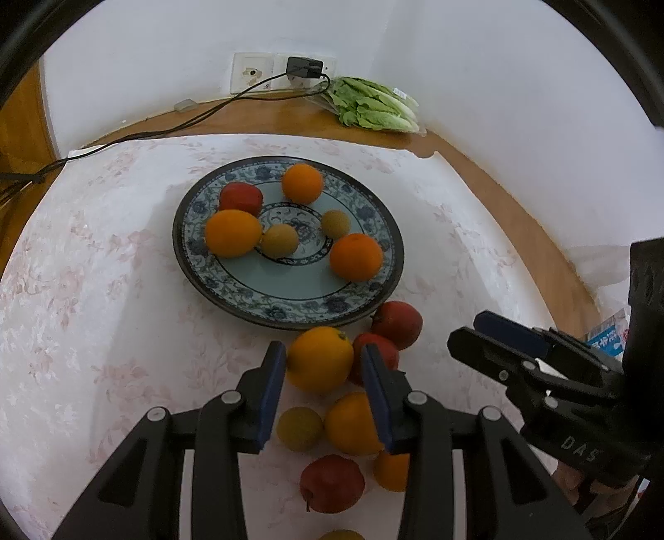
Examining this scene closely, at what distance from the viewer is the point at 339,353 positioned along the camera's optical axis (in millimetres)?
118

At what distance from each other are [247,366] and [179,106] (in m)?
0.433

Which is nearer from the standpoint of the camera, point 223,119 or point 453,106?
point 223,119

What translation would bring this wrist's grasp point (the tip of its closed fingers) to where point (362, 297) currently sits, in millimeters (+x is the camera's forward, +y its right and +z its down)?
(38, 28, -26)

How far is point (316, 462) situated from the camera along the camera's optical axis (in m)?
0.102

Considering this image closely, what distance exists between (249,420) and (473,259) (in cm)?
26.7

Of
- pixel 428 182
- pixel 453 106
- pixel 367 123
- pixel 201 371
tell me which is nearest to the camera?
pixel 201 371

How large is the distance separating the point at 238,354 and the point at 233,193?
11.0 centimetres

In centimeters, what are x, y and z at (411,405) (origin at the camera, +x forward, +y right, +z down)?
(7.1, 2.9, 3.9)

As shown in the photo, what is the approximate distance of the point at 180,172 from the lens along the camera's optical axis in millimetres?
212

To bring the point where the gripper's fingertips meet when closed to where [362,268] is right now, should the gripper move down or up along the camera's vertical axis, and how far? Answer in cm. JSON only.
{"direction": "up", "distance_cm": 4.5}

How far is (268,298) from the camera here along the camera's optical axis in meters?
0.156

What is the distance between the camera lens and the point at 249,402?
74mm

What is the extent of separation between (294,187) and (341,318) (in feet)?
0.364

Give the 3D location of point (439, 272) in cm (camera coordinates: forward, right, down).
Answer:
(21.9, 11.0, -1.0)

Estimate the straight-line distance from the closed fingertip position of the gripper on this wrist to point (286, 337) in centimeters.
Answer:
2.9

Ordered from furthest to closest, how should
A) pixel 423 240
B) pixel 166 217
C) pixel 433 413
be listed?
pixel 423 240 > pixel 166 217 > pixel 433 413

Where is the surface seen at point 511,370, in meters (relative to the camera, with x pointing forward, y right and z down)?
(0.089, 0.088, 0.040)

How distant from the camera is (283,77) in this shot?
39.6 cm

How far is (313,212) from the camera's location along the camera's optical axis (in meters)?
0.212

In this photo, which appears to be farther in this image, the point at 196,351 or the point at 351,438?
the point at 196,351

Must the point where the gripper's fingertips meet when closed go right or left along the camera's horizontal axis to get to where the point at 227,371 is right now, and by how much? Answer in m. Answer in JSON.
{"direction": "left", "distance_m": 0.053}

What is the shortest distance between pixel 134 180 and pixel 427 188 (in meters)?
0.348

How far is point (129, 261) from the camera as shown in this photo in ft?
0.485

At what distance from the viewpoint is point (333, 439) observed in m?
0.106

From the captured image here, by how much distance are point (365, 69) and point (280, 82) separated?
28.7 centimetres

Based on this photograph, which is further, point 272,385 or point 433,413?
point 272,385
